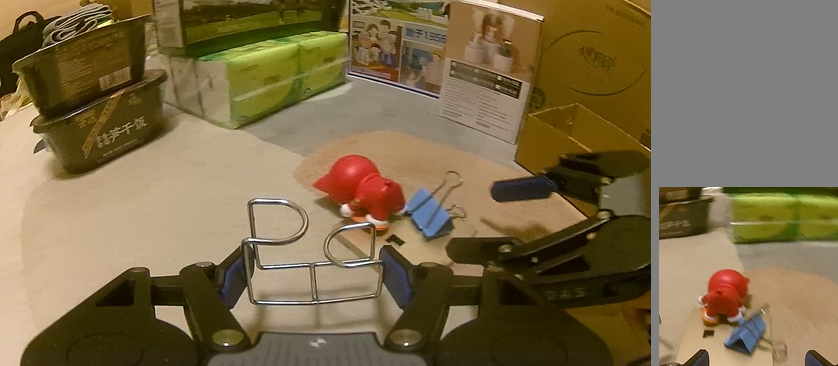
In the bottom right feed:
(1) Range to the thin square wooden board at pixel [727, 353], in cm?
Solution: around 19 centimetres
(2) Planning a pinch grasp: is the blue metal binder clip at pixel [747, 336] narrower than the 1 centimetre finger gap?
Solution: no
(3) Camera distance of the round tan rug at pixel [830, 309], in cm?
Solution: around 26 centimetres
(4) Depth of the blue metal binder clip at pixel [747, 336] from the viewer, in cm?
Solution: around 19 centimetres
